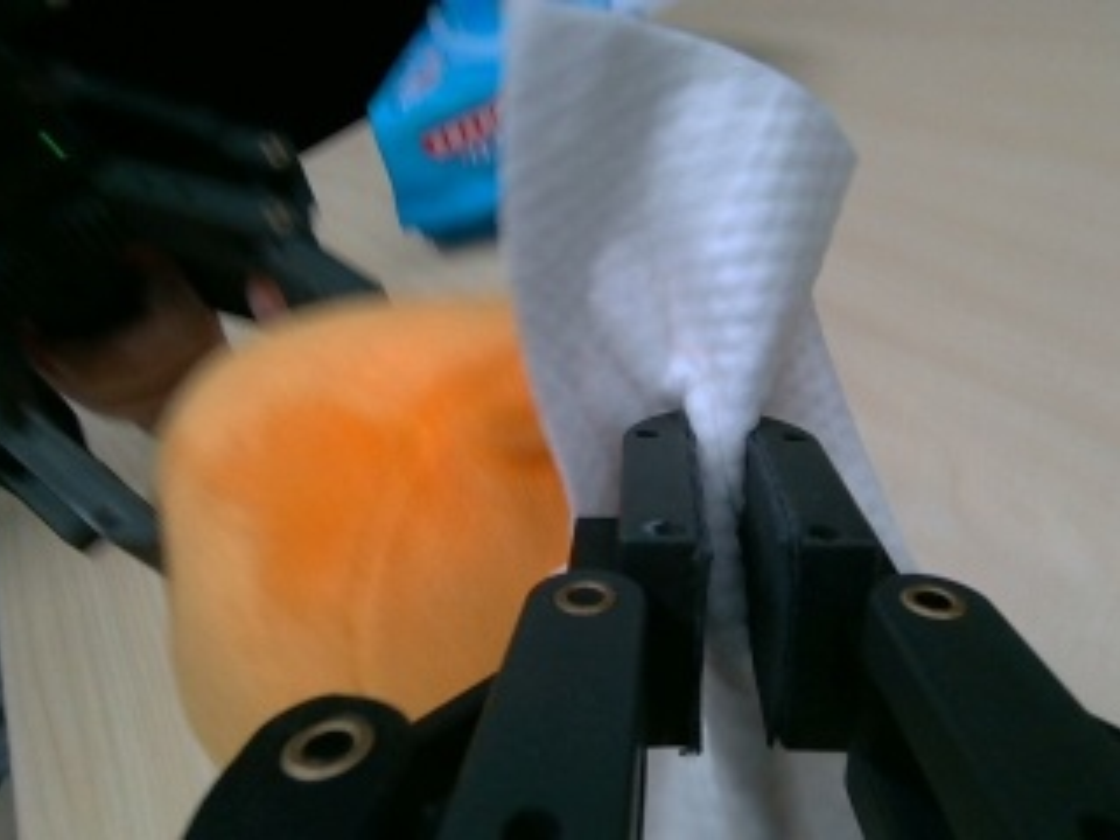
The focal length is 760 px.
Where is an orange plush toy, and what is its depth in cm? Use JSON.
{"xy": [365, 516], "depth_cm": 11.9}
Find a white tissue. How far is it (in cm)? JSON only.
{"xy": [677, 166], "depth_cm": 10.2}
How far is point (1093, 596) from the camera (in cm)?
17.5
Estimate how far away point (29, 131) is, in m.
0.174
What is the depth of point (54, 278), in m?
0.176
